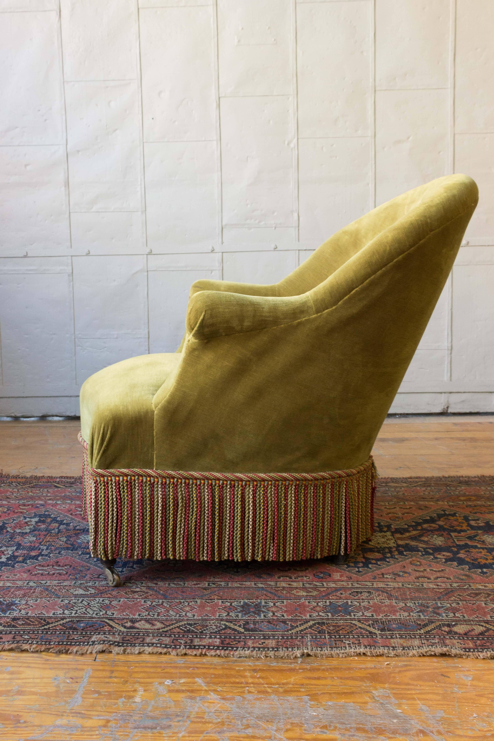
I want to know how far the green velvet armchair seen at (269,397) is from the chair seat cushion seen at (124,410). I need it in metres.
0.29
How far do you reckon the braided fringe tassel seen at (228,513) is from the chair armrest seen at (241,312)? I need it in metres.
0.41
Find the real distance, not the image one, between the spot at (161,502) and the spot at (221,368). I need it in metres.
0.30
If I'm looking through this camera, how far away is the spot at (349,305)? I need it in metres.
1.53
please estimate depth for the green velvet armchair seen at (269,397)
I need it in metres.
1.57
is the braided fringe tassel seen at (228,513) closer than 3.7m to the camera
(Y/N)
Y.
